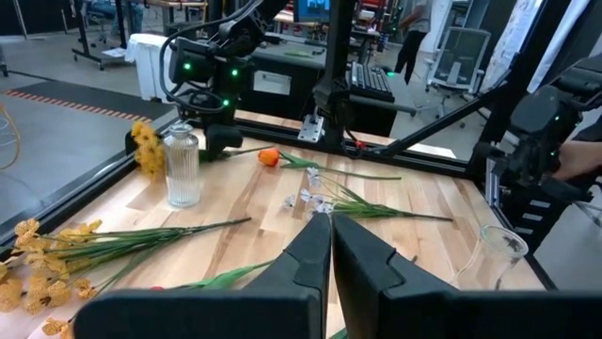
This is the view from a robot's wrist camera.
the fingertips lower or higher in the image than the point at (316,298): higher
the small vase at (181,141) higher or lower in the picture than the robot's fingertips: higher
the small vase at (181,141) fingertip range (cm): 40.6
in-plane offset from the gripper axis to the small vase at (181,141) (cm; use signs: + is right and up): [-19.7, -5.8]
